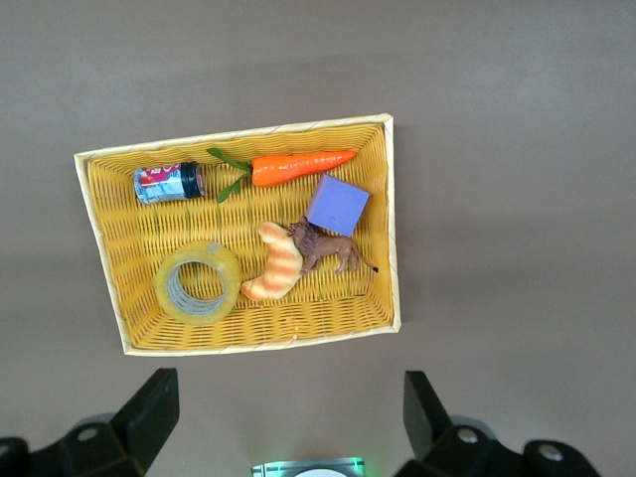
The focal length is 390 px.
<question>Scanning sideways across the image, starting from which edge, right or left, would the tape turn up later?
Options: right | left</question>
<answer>right</answer>
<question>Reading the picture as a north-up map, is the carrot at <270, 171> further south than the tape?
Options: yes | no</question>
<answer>no</answer>
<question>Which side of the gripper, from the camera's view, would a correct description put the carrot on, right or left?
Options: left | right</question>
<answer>left</answer>
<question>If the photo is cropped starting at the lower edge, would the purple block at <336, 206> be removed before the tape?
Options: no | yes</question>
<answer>no</answer>
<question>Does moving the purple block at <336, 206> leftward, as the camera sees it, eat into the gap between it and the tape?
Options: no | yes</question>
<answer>yes</answer>
